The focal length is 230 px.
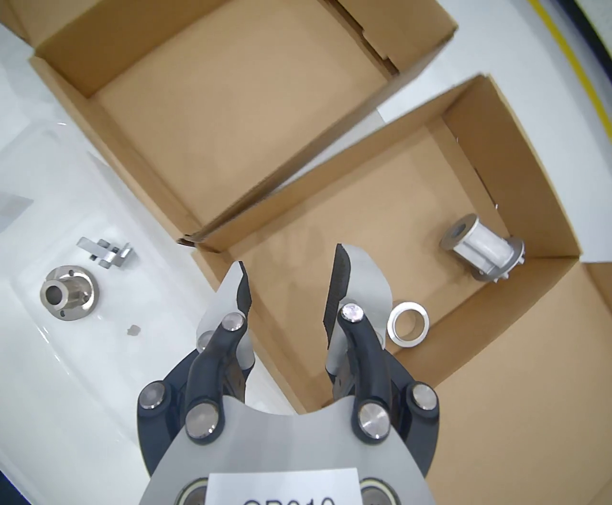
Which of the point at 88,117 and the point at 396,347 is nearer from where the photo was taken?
the point at 88,117

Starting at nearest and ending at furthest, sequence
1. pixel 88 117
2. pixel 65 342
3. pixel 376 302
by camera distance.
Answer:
pixel 376 302 < pixel 88 117 < pixel 65 342

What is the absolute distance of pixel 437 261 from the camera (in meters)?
0.256

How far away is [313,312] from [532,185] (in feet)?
0.848

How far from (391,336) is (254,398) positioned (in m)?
0.158

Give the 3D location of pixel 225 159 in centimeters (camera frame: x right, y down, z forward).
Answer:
(-7.8, -9.7, 23.5)

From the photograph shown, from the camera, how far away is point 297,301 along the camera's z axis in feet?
0.805

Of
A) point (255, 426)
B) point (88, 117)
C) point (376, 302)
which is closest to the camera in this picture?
point (255, 426)

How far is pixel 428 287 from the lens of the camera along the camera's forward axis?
0.834ft

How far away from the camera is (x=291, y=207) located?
0.789ft

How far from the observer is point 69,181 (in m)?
0.225

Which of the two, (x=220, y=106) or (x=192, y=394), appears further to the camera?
(x=220, y=106)

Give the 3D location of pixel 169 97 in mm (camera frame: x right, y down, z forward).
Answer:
(-140, -167, 232)

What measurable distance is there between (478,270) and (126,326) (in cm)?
37.3

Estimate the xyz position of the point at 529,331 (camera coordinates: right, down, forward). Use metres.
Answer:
(0.207, 0.070, 0.193)

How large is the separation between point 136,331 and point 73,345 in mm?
69

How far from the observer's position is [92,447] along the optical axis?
0.222 meters

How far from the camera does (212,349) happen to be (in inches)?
3.01

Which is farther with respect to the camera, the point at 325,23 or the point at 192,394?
the point at 325,23

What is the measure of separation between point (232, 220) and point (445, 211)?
0.237 m

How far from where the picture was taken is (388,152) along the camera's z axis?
0.829 feet

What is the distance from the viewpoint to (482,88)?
0.662ft

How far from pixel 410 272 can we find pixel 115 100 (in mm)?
371
